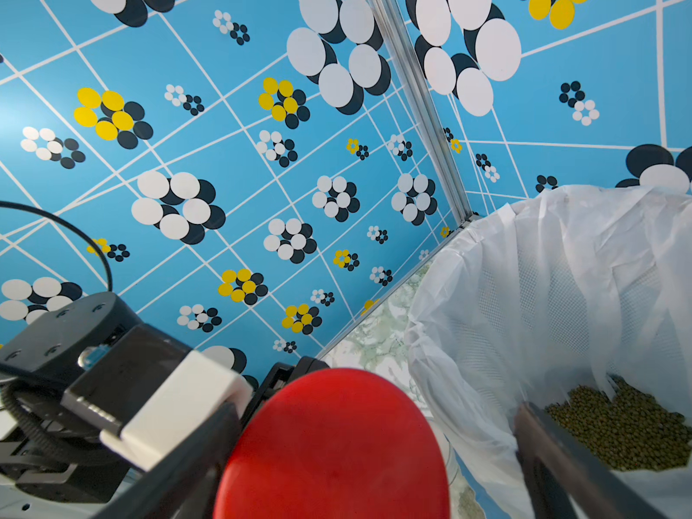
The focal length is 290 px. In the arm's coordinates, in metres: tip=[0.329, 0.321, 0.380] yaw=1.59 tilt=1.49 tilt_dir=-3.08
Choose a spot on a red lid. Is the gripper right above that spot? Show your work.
Red lid: at (337, 453)
Where the gripper would land: (371, 418)
Offset right in the image ≈ -0.007 m
Offset up in the image ≈ -0.012 m
Image right, in the arm's axes = (cos(yaw), sin(yaw)) = (cos(1.59), sin(1.59)) = (-0.019, 1.000)
Image up, in the arm's axes = (-sin(yaw), cos(yaw)) = (-1.000, -0.019)
Move = offset right * image right + offset up * image up = -0.007 * (-0.019, 1.000) + (-0.012) * (-1.000, -0.019) = (0.012, -0.007) m
Target = tip + move = (0.329, 0.321) + (0.012, -0.007) = (0.341, 0.314) m
Distance to move = sqrt(0.012^2 + (-0.007)^2) = 0.014 m
Lined up (within 0.02 m)? 0.014 < 0.02, so yes
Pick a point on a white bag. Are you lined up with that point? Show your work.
White bag: at (597, 282)
Where the gripper would land: (371, 418)
Offset right in the image ≈ 0.169 m
Offset up in the image ≈ 0.184 m
Image right, in the arm's axes = (cos(yaw), sin(yaw)) = (cos(1.59), sin(1.59)) = (-0.019, 1.000)
Image up, in the arm's axes = (-sin(yaw), cos(yaw)) = (-1.000, -0.019)
Move = offset right * image right + offset up * image up = 0.169 * (-0.019, 1.000) + 0.184 * (-1.000, -0.019) = (-0.187, 0.166) m
Target = tip + move = (0.329, 0.321) + (-0.187, 0.166) = (0.142, 0.487) m
Distance to move = sqrt((-0.187)^2 + 0.166^2) = 0.250 m
Lined up (within 0.02 m)? 0.250 >= 0.02, so no
